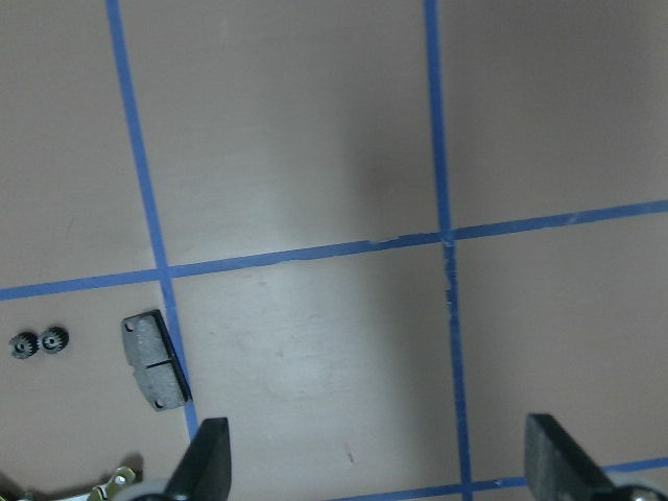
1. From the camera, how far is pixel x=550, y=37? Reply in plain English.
37.4 centimetres, roughly.
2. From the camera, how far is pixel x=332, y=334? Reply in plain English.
42.2 centimetres, roughly.
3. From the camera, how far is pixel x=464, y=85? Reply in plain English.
38.1 centimetres, roughly.
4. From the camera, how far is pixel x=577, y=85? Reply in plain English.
38.0 centimetres, roughly.
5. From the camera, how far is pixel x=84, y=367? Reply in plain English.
42.9 centimetres, roughly.
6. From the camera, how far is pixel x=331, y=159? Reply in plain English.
39.3 centimetres, roughly.
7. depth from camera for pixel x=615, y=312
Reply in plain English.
41.5 centimetres or so.
